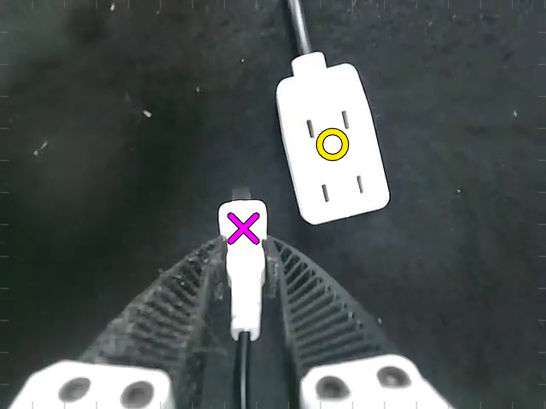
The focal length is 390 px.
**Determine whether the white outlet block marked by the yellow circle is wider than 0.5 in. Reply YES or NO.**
YES

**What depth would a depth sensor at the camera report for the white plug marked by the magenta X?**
Its depth is about 4.8 in.

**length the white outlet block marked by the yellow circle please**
2.3 in or so.

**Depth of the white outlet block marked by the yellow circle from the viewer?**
Close to 5.1 in.

